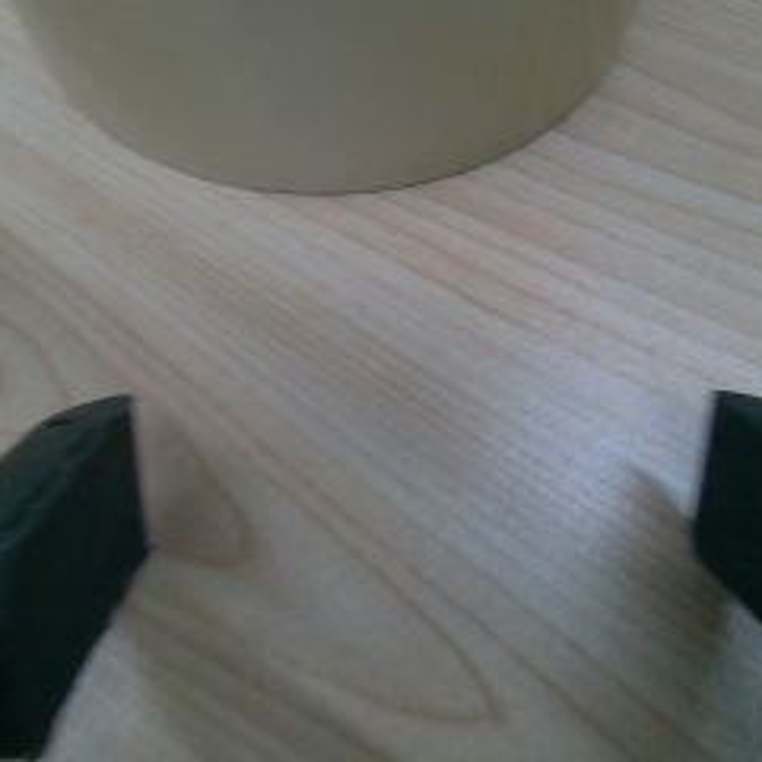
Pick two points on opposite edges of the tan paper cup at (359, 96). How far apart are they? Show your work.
True size ≈ 9.9 cm
Endpoints: (71, 96), (582, 96)
Apparent size = 582 - 71 = 511 px
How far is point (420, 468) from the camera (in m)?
0.106
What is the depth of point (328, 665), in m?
0.093
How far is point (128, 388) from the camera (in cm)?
11.2
